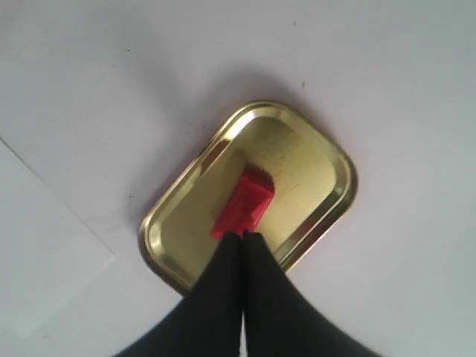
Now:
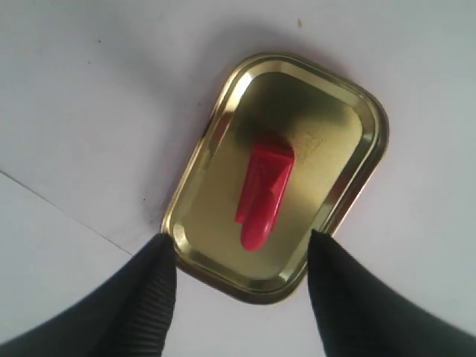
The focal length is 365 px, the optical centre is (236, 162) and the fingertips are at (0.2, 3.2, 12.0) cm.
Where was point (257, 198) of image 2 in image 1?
[236, 219]
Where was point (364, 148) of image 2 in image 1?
[333, 199]
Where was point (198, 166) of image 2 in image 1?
[187, 179]
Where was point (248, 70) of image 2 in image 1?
[252, 110]
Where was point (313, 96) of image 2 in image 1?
[301, 146]
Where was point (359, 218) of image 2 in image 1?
[316, 258]
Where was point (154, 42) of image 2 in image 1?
[176, 65]
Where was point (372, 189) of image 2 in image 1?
[332, 235]
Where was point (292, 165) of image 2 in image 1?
[271, 199]
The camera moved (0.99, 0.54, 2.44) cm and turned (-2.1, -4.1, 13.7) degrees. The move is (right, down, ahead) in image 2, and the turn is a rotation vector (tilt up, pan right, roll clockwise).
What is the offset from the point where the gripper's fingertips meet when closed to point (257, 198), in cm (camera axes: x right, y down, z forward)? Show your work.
Same point in image 1: (236, 219)
Lens distortion: small
With the camera's turn undone = (236, 219) rotated by (2.1, 4.1, -13.7) degrees = (274, 201)
Disparity in x = 274 - 257 = 17 px
Pixels from centre = 274 - 236 = 38 px
Depth = (focal length × move right - pixels from centre × move ahead) / disparity = (365 × 0.99 - 38 × 2.44) / 17 = (361.35 - 92.72) / 17 = 268.63 / 17 = 15.8 cm
Right of the camera = (x - centre x) × depth / focal length = (257 - 236) × 15.8 / 365 = 0.9 cm
Down from the camera = (y - centre y) × depth / focal length = (198 - 162) × 15.8 / 365 = 1.6 cm
Offset = (right, down, depth) - fingertips = (0.9, 1.6, 15.8) - (0.2, 3.2, 12.0) = (0.7, -1.6, 3.8) cm
Between the fingers? no
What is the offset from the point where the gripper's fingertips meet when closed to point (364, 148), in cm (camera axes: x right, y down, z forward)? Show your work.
Same point in image 1: (333, 199)
Lens distortion: small
With the camera's turn undone = (333, 199) rotated by (2.1, 4.1, -13.7) degrees = (366, 159)
Disparity in y = 159 - 148 = 11 px
Pixels from centre = 159 - 162 = -3 px
Depth = (focal length × move down - pixels from centre × move ahead) / disparity = (365 × 0.54 - (-3) × 2.44) / 11 = (197.1 - (-7.32)) / 11 = 204.42 / 11 = 18.6 cm
Right of the camera = (x - centre x) × depth / focal length = (364 - 236) × 18.6 / 365 = 6.5 cm
Down from the camera = (y - centre y) × depth / focal length = (148 - 162) × 18.6 / 365 = -0.7 cm
Offset = (right, down, depth) - fingertips = (6.5, -0.7, 18.6) - (0.2, 3.2, 12.0) = (6.3, -3.9, 6.6) cm
Between the fingers? no
